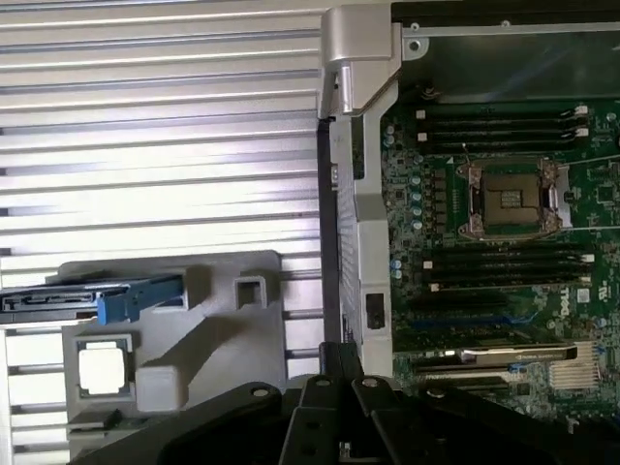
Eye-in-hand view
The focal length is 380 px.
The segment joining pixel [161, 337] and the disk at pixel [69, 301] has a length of 159mm.
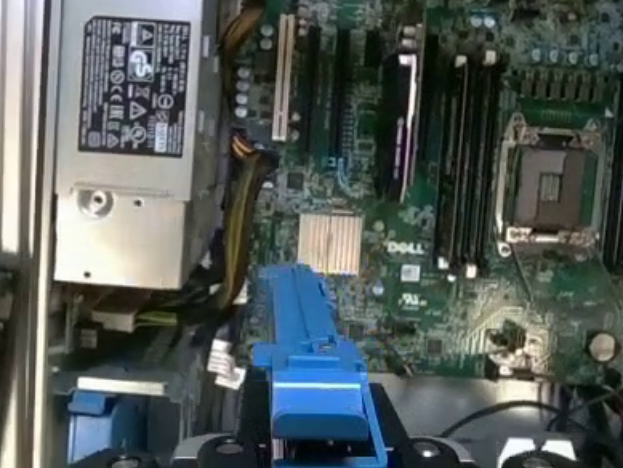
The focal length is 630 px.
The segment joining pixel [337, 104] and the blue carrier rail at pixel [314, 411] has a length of 341mm.
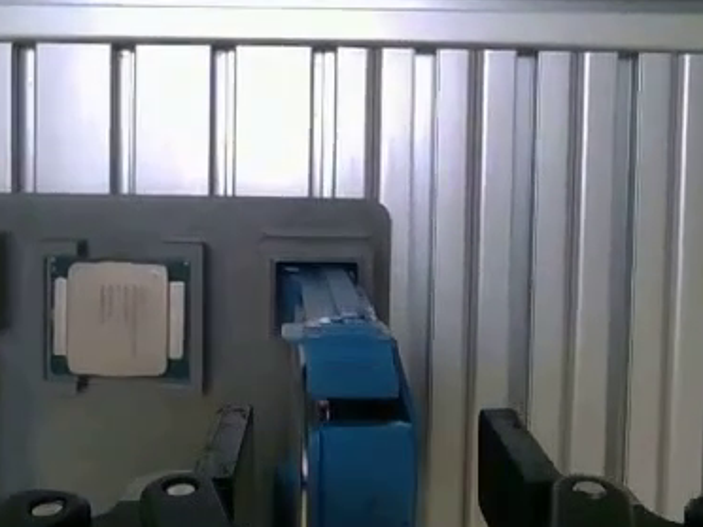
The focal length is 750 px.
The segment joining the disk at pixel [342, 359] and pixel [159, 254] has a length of 162mm.
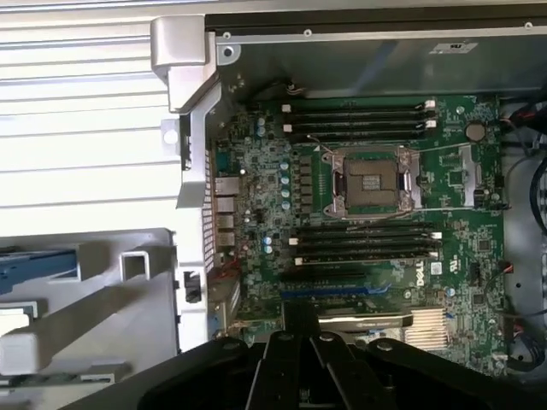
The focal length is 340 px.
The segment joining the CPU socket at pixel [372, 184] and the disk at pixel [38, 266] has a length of 323mm.
